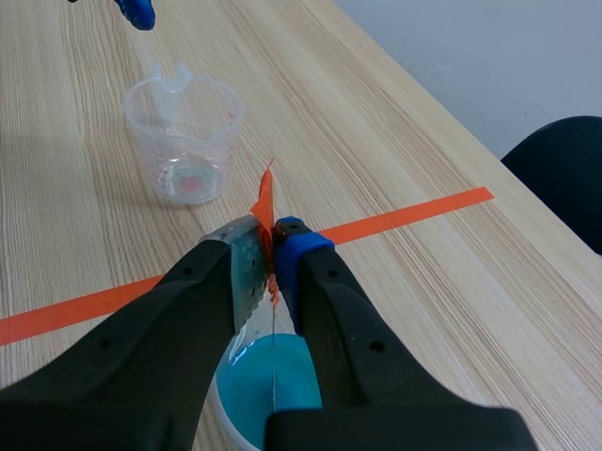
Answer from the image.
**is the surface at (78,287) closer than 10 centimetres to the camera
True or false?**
false

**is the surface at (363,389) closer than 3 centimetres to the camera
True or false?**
false

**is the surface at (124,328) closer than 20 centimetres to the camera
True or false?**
true

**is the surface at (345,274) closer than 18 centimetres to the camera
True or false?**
true

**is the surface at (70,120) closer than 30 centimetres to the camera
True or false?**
false

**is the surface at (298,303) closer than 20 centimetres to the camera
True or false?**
true

